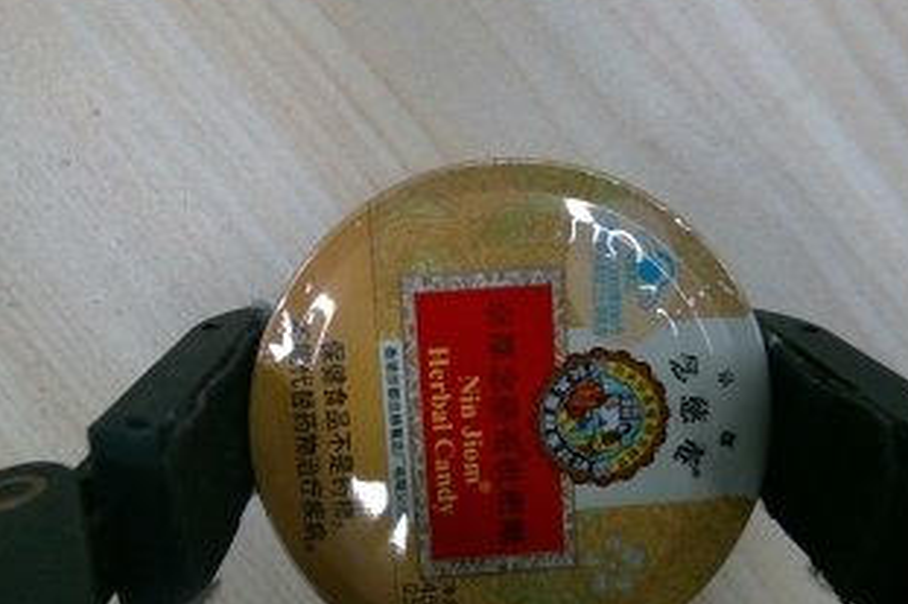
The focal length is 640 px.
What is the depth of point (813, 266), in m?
0.107
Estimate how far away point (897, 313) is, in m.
0.108
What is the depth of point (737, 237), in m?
0.107
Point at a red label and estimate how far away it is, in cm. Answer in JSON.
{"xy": [486, 328], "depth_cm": 7.1}
